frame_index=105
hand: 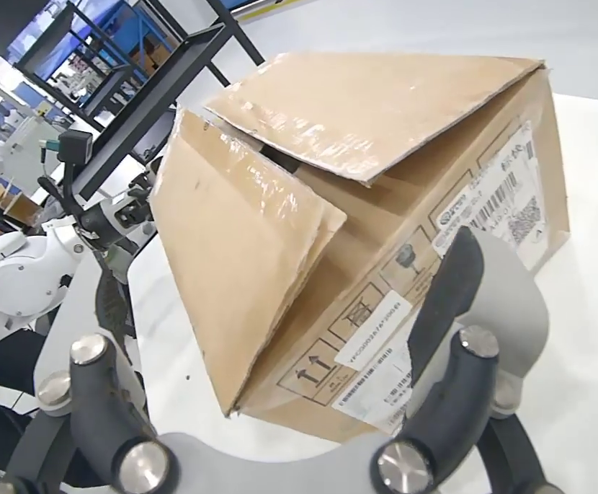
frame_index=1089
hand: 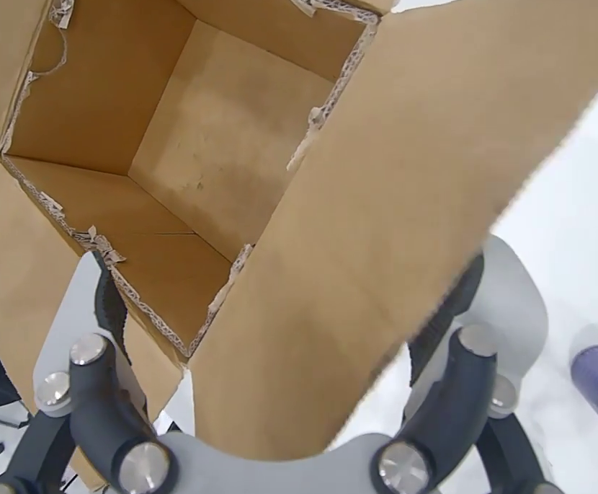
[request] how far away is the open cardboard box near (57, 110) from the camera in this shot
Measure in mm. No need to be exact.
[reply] Somewhere near 339 millimetres.
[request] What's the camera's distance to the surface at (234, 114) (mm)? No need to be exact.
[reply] Roughly 383 millimetres from the viewpoint.
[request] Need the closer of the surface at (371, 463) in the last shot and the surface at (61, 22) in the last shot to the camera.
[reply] Pretty sure it's the surface at (371, 463) in the last shot.
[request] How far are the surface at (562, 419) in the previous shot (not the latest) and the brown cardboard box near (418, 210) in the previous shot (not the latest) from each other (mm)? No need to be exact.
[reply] Around 177 millimetres, point to point.
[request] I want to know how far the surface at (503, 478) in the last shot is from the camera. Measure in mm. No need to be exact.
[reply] About 75 millimetres from the camera.
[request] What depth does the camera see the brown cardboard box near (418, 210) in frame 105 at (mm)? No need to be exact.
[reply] Depth: 170 millimetres.
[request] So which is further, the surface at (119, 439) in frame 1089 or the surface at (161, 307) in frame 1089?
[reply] The surface at (161, 307) in frame 1089 is farther.
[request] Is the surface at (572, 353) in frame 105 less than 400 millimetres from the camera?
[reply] yes
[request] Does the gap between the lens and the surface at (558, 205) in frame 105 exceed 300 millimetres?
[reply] no
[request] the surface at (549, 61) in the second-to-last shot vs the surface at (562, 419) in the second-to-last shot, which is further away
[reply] The surface at (549, 61) in the second-to-last shot.
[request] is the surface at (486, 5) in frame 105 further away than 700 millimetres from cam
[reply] yes
